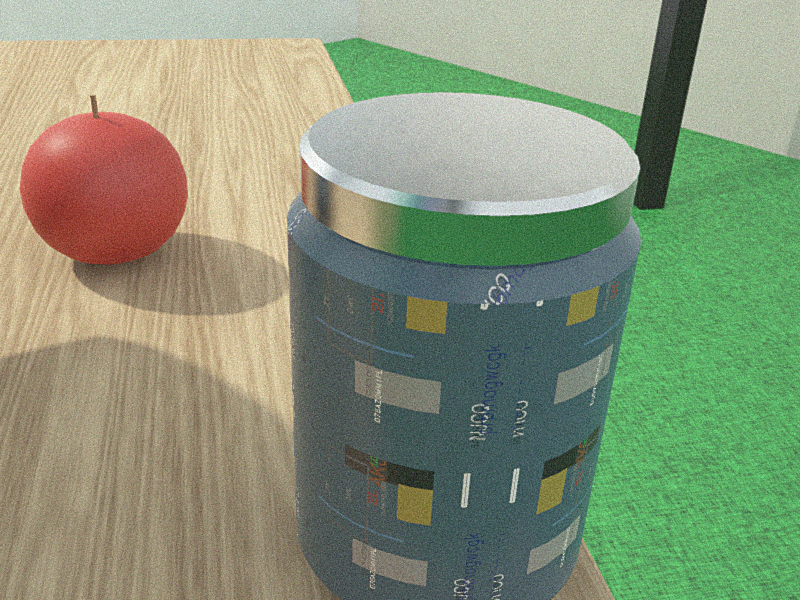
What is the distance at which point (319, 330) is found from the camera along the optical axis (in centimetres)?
19.2

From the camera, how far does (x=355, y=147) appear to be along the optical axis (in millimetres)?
189

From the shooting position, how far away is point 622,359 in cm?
182.1

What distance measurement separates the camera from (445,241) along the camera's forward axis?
16.7cm

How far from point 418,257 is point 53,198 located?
0.802 feet

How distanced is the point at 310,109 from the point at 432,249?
0.48 metres

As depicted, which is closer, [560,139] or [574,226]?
[574,226]

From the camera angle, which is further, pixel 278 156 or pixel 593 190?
pixel 278 156

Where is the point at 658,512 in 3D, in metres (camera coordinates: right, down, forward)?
(0.434, 0.357, 1.418)

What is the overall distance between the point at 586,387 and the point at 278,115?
1.504 feet

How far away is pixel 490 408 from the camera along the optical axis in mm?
183

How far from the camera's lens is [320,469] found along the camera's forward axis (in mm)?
212

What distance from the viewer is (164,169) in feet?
1.23

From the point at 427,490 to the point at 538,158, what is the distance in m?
0.08

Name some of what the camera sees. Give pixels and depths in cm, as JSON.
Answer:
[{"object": "jar", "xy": [454, 341], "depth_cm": 17.4}]

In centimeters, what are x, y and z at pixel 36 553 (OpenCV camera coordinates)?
(-10.6, 7.4, 24.5)

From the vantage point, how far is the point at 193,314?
36.4cm
